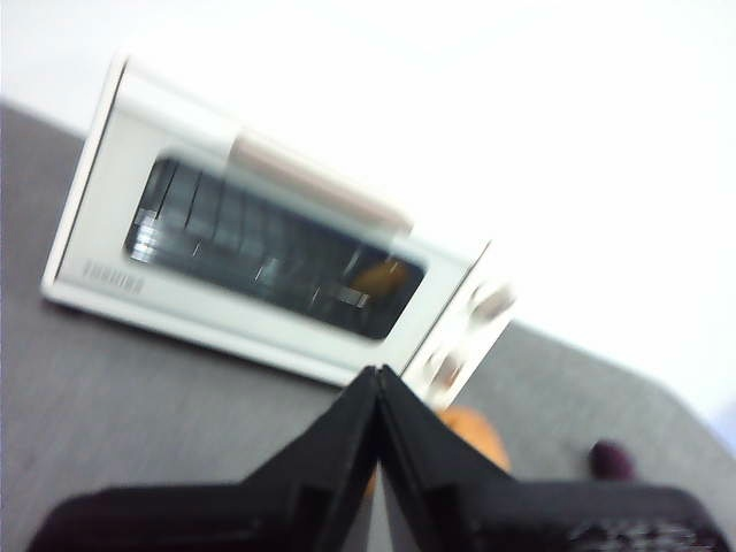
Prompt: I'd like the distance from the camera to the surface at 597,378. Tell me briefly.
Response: Looks like 0.920 metres.

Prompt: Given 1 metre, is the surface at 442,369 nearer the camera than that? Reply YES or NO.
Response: YES

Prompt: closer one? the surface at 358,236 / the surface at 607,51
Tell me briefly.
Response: That would be the surface at 358,236.

